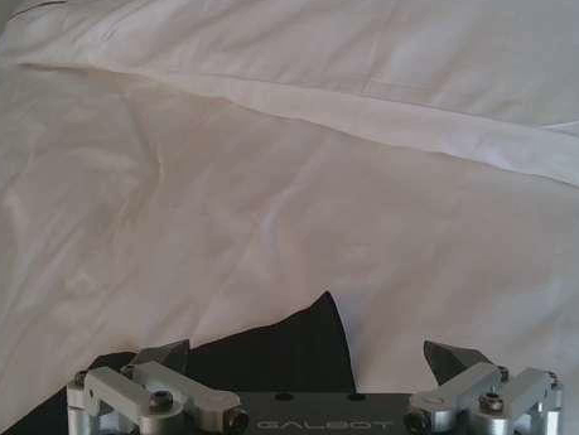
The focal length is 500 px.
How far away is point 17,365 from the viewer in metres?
0.45

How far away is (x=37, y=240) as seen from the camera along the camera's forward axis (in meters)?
0.57

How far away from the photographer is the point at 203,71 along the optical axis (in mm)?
520

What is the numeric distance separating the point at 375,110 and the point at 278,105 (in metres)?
0.13

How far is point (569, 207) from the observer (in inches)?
10.49

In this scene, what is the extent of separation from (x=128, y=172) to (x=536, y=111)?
437 millimetres

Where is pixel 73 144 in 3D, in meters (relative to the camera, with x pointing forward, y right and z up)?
(0.686, -0.300, 0.102)

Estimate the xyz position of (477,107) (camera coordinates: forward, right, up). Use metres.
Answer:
(0.297, 0.112, 0.065)

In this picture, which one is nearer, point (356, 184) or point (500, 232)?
point (500, 232)

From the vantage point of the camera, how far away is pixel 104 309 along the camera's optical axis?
17.05 inches

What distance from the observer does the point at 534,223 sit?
27.1 centimetres

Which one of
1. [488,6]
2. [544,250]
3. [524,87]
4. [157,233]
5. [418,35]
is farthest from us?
[157,233]

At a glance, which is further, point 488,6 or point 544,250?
point 488,6

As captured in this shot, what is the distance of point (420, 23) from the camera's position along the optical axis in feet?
1.11

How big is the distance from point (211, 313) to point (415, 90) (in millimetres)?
213

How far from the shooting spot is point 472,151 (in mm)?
305

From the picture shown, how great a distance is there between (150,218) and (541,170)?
0.33 meters

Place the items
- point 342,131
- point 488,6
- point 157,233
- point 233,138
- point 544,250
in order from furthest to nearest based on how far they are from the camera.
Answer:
point 233,138
point 157,233
point 342,131
point 488,6
point 544,250

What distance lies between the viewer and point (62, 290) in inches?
19.19

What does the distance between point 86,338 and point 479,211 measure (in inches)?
13.23

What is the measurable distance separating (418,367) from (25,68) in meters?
1.15

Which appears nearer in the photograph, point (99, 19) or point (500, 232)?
point (500, 232)

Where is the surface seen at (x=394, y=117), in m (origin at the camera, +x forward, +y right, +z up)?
(0.342, 0.072, 0.068)
